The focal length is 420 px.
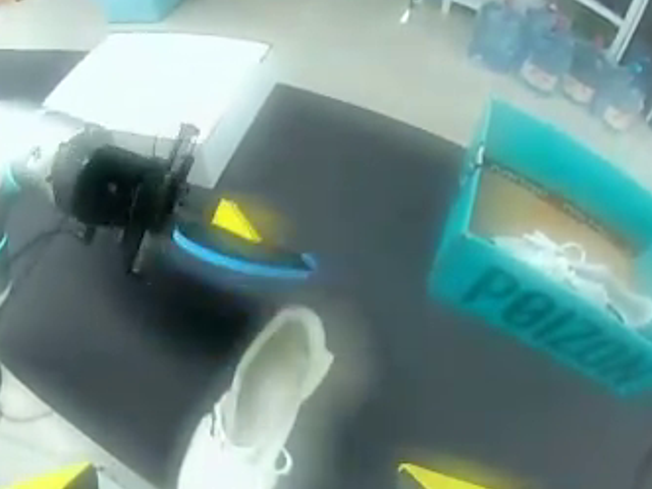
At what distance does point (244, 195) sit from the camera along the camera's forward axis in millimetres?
640

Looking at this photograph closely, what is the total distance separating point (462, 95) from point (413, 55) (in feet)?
1.246

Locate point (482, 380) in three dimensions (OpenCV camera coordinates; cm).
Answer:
(22.0, 17.4, 52.1)

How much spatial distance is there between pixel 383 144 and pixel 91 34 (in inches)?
101.24

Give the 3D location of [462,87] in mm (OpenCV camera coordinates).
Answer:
(757, -867, 2065)

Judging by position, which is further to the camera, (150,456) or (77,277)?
(77,277)

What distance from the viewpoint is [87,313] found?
20.71 inches

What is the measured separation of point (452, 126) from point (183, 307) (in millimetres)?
1711

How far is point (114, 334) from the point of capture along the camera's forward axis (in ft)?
1.684

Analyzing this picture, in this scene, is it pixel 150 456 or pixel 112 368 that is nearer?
pixel 150 456

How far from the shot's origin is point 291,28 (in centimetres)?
224.7

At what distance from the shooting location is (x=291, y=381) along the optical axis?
44.0cm

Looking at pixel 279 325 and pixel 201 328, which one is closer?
pixel 279 325

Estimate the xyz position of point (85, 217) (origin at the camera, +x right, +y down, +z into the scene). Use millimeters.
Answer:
(-187, -28, 290)

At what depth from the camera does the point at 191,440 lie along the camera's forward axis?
1.418ft

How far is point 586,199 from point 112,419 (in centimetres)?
82.6

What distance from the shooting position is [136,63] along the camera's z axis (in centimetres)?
67.3

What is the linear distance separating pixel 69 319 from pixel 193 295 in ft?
0.644

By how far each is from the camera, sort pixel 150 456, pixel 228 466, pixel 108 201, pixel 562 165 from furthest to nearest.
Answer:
pixel 562 165 → pixel 150 456 → pixel 228 466 → pixel 108 201

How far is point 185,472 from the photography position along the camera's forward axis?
1.302ft

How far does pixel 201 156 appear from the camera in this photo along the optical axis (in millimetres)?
580

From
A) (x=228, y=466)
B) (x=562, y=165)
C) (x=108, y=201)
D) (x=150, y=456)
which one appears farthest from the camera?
(x=562, y=165)

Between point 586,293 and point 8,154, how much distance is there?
701mm
